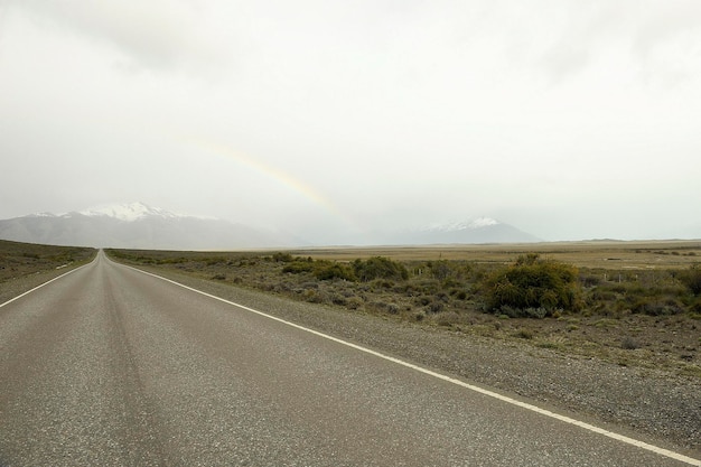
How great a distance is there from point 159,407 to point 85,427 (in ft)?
2.44

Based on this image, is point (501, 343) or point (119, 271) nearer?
point (501, 343)

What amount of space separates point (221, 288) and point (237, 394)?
1601 centimetres

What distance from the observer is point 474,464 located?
352 centimetres

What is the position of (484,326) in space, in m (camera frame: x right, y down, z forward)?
(4.45, 3.09, 13.48)

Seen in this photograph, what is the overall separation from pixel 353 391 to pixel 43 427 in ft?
11.4

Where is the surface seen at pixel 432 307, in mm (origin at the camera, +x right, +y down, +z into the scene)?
(3570, 3206, 17578)

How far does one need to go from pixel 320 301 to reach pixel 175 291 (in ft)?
21.9

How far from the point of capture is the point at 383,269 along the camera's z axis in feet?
96.7

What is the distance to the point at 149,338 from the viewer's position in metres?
8.51

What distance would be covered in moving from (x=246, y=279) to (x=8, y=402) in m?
23.2

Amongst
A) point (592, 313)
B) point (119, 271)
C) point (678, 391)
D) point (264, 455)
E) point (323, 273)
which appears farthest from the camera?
point (119, 271)

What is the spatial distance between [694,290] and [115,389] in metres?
23.0

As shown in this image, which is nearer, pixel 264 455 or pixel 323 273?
pixel 264 455

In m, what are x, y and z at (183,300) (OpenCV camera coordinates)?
(-6.15, 2.47, 14.88)

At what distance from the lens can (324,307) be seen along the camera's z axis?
1504 centimetres

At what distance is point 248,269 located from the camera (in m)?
38.4

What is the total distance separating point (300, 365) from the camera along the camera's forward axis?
6512 mm

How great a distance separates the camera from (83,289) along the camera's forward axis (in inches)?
756

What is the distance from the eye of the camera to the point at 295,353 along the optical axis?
7.31 m

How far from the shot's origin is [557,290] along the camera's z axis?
17766 mm

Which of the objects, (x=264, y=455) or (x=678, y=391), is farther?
(x=678, y=391)

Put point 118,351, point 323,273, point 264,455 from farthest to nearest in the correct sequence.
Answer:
point 323,273
point 118,351
point 264,455
